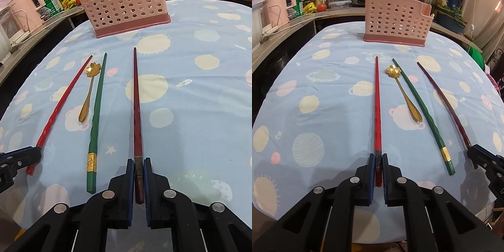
Question: Is point <39, 167> less than 10 centimetres out from the lens?
Answer: no

Question: Depth to the dark maroon chopstick near <137, 105>, please.
Answer: approximately 17.2 centimetres

Question: What's the camera's distance to point <66, 203>?
Answer: approximately 13.8 centimetres

Question: Given the green chopstick near <95, 120> and point <153, 222>, return the one farther from the camera.
Answer: the green chopstick near <95, 120>

